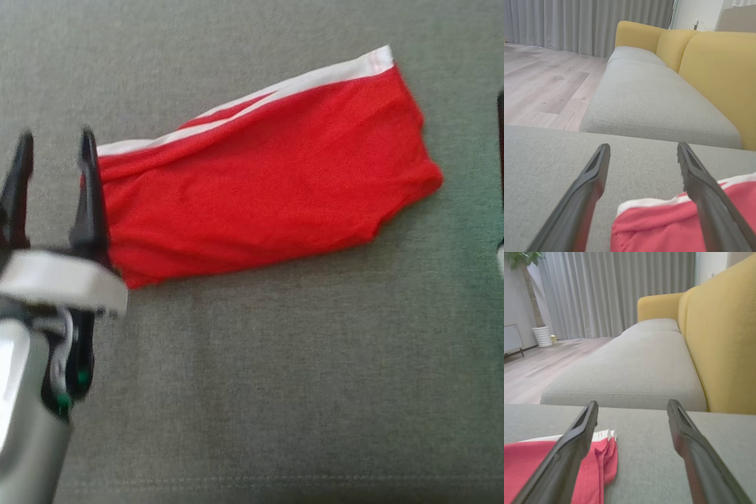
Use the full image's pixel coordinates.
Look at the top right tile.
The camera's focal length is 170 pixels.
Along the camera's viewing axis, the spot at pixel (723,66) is 0.835 metres out.
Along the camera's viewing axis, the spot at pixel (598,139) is 0.369 metres out.
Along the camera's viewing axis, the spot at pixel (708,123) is 0.573 metres out.
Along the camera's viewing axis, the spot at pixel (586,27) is 3.277 metres out.
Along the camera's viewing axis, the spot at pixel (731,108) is 0.723 metres out.
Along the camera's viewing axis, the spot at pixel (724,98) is 0.786 metres out.
